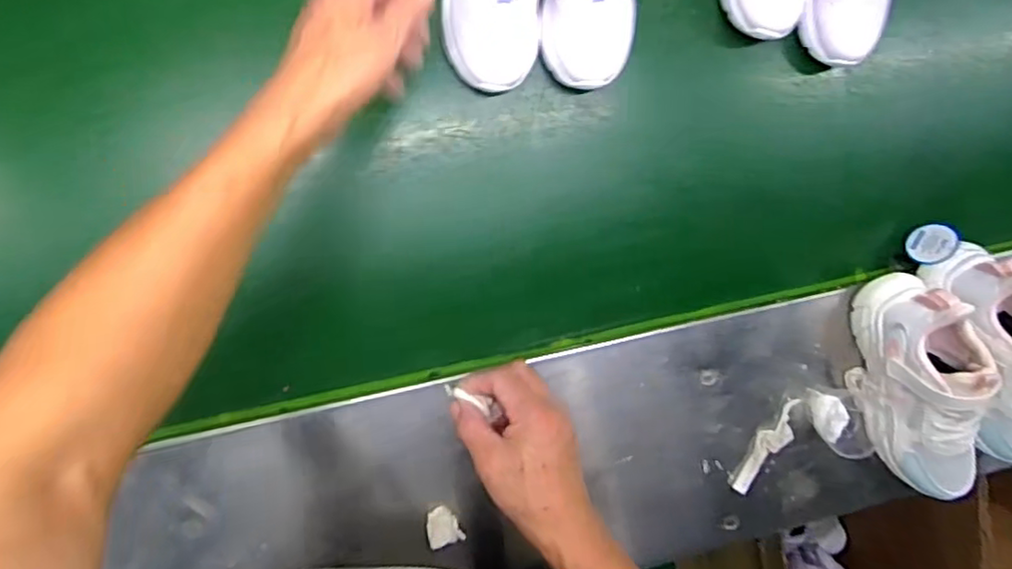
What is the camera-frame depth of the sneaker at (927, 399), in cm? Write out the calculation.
Edges: (880, 276), (969, 490)
True span across the view ≈ 22.6 cm
Span in pixels = √((969 - 880)² + (490 - 276)²) = 232 px
Focal length ≈ 620 px
Distance from the camera = focal length × true span / span in pixels = 620 × 22.6 / 232 = 60.4 cm
